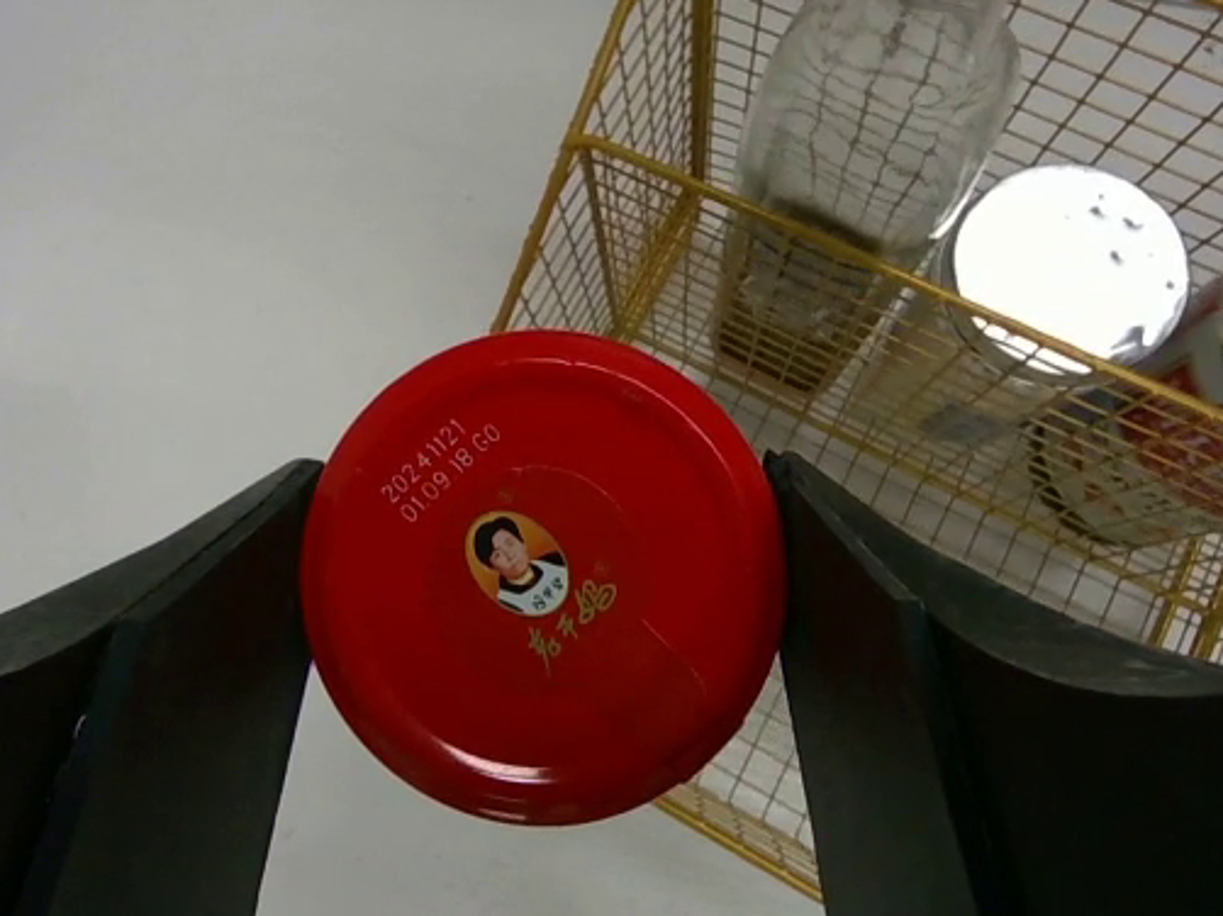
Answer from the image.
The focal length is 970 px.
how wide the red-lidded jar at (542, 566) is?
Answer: 6.1 centimeters
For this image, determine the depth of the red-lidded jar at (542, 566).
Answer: 12.2 centimeters
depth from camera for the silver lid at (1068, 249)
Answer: 24.3 centimeters
